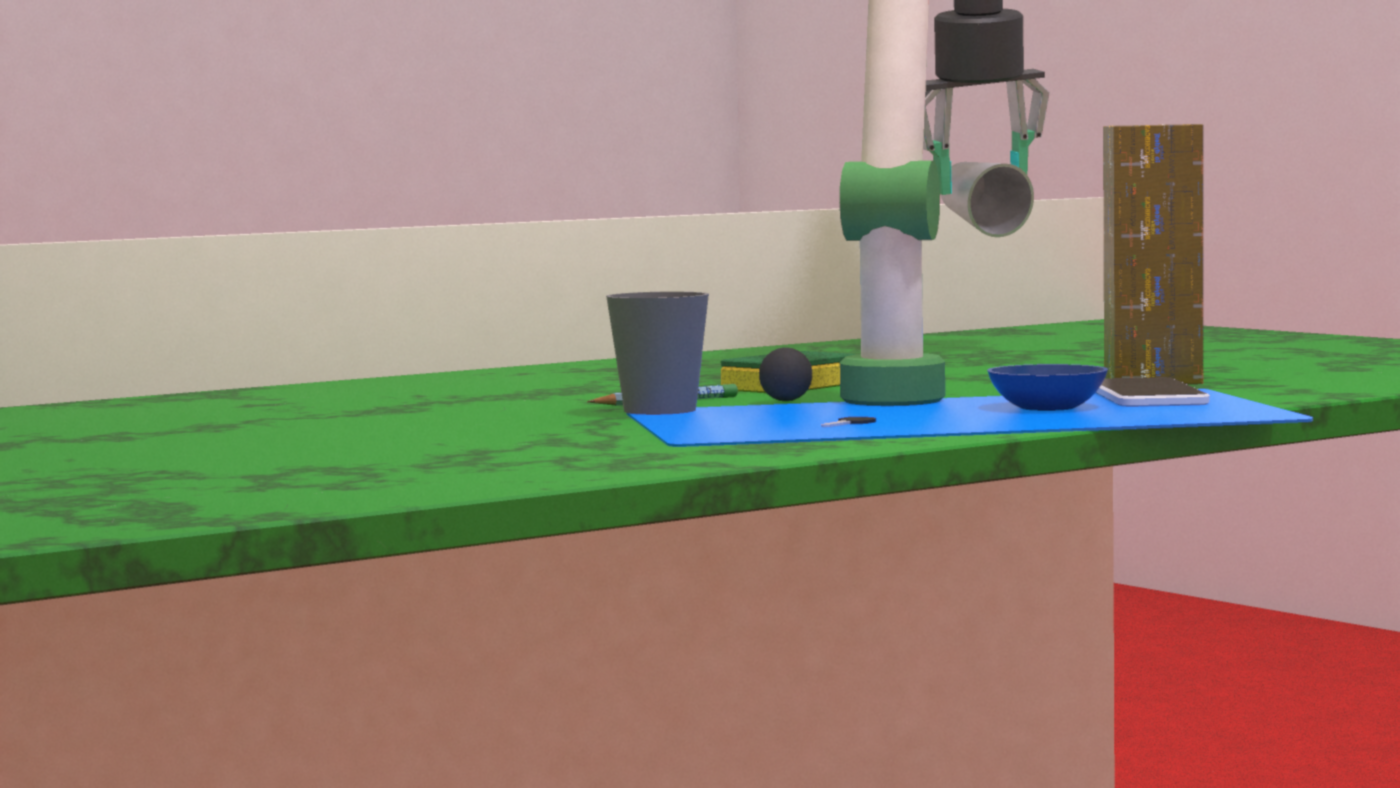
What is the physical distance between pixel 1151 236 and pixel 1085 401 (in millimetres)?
238

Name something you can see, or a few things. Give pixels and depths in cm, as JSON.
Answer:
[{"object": "ball", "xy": [785, 374], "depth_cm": 203.8}, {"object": "phone", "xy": [1151, 392], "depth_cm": 199.5}]

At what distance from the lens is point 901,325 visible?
201.9 cm

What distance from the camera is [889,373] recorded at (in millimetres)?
2005

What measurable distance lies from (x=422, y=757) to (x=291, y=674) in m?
0.162

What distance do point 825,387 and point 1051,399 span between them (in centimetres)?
28.8

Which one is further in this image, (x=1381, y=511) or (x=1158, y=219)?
(x=1381, y=511)

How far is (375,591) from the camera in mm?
2380

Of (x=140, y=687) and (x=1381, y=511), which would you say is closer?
(x=140, y=687)

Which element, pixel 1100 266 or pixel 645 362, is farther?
pixel 1100 266

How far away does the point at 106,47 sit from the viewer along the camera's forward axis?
497.6 cm

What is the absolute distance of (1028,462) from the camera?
1813 millimetres

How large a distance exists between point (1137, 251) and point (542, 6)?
11.701 ft

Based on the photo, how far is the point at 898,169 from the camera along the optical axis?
2.009 meters

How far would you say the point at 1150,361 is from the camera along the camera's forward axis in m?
2.152

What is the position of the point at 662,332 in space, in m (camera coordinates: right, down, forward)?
(-0.028, -0.046, 1.970)

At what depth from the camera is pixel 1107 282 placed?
7.200 ft

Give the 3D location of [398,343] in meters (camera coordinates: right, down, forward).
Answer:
(-0.275, -0.046, 2.376)
